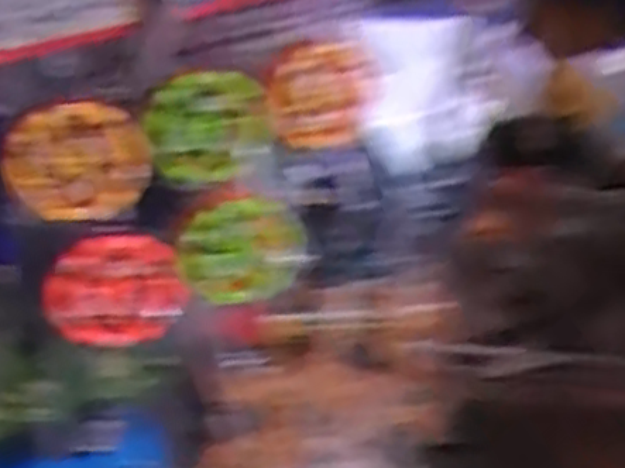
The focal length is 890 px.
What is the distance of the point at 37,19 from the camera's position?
319mm

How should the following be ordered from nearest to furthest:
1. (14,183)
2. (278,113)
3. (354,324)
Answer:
1. (14,183)
2. (278,113)
3. (354,324)

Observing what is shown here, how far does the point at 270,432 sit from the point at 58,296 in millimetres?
172

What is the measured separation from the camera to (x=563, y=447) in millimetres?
673

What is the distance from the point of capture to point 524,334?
0.630 meters

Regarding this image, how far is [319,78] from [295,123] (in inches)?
0.79

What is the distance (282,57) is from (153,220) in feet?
0.268

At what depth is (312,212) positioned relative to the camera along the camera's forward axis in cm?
40.0

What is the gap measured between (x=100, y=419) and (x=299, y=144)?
0.155m

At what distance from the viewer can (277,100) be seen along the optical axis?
347 millimetres

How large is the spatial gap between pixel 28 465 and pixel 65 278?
4.55 inches

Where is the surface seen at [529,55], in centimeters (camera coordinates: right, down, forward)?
(14.2, -11.7, 57.9)

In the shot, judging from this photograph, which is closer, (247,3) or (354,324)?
(247,3)

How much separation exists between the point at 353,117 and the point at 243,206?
0.065 metres

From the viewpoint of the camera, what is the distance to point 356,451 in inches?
19.35

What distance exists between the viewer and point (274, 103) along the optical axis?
346mm

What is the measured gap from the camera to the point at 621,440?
66.9 centimetres

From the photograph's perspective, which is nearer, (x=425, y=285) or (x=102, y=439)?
(x=102, y=439)

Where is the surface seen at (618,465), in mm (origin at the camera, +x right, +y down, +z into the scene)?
(235, 178, 677)

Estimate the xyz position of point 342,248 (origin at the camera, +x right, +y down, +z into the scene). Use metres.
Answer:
(0.014, 0.007, 0.421)

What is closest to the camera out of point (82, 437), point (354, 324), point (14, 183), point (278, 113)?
point (14, 183)

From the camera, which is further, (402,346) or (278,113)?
(402,346)

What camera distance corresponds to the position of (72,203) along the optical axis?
0.324 m
